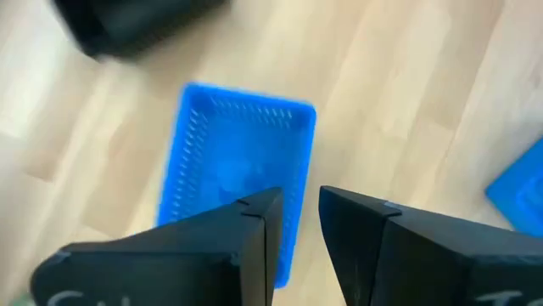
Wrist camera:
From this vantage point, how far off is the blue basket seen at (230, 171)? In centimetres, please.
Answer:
30.5 centimetres.
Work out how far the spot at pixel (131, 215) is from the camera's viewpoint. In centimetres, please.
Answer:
30.0 centimetres.
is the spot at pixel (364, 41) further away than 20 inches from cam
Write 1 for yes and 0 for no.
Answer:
0
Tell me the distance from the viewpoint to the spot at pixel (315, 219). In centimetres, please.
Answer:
31.0 centimetres.
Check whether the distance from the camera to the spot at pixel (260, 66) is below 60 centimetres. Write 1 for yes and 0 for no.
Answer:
1
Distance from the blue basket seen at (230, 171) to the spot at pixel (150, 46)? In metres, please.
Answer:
0.171 metres.
